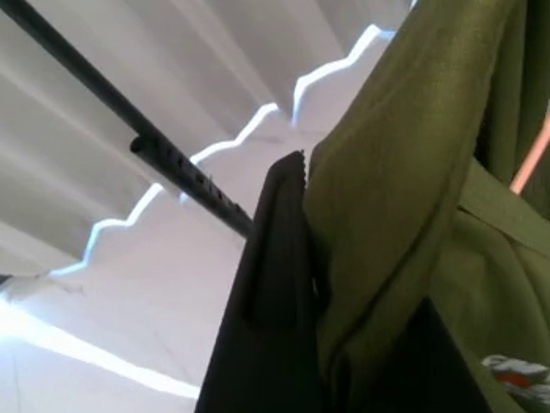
When you look at this picture and think about how far things are from the camera, which would you say is nearer, pixel (125, 207) or pixel (90, 0)?
Pixel (90, 0).

When you look at this picture and think about how far things are from the camera, which would you say is nearer, pixel (123, 352) or pixel (43, 297)?
Pixel (123, 352).

Between pixel (342, 62) and pixel (74, 383), how far is it? (in m) No need to be exact.
1.2m.

Tell me the distance from the viewpoint to pixel (74, 383). (in m) No need to be exact.
1.4m.

